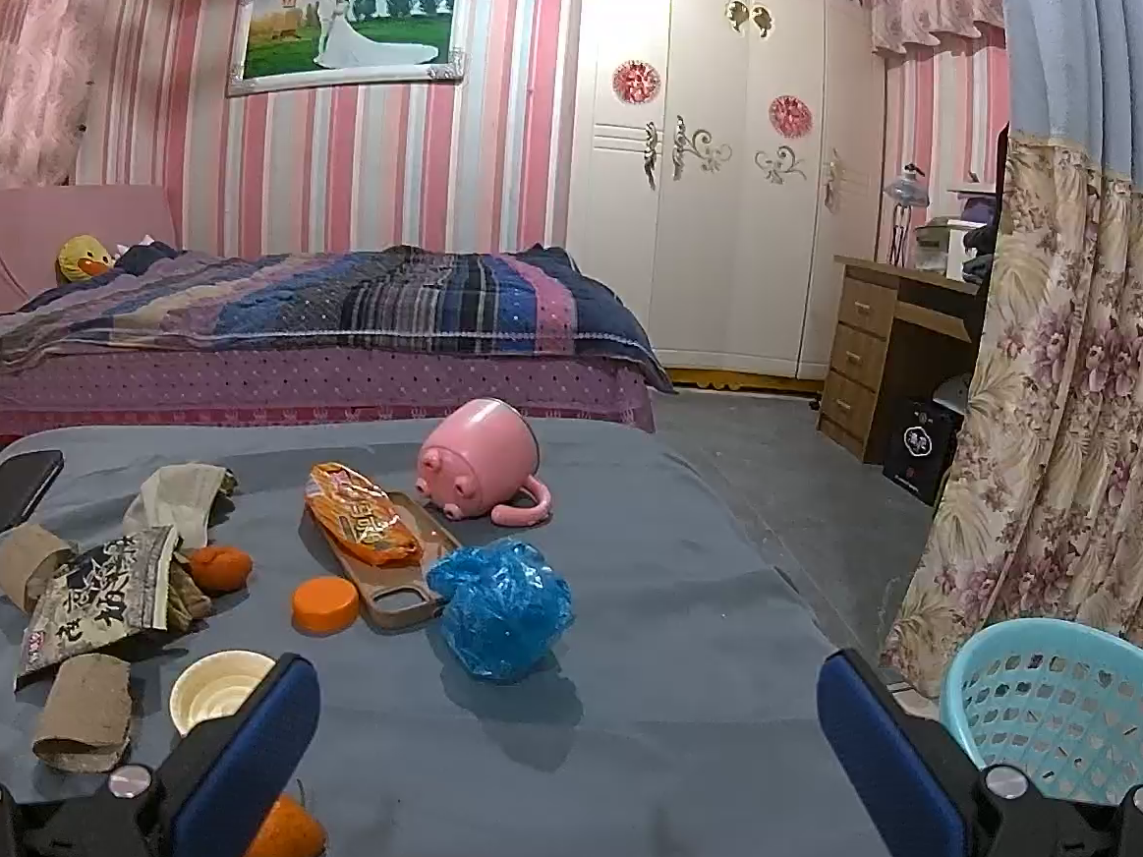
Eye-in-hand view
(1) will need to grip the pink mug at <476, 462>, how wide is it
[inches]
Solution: About 3.6 in.
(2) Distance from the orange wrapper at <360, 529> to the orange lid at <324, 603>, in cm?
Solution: About 8.0 cm.
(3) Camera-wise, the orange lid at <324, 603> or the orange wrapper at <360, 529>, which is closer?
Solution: The orange lid.
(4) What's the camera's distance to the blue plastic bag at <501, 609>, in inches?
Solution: About 10.8 in.
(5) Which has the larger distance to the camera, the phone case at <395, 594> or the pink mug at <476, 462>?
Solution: The pink mug.
